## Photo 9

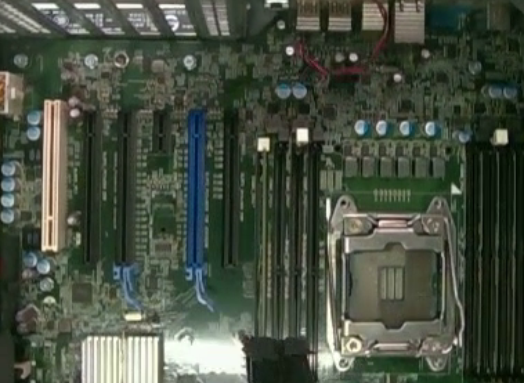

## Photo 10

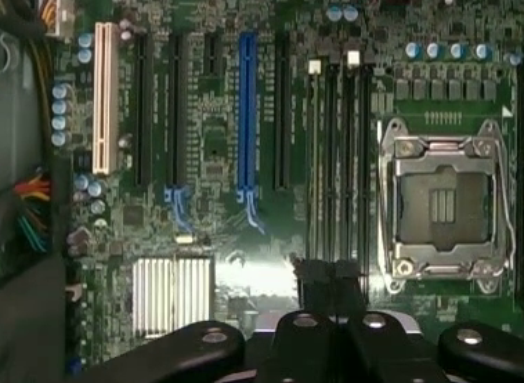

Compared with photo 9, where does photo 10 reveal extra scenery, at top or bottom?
bottom
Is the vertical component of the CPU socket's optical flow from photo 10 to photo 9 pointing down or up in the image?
down
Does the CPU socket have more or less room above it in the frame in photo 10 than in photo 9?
less
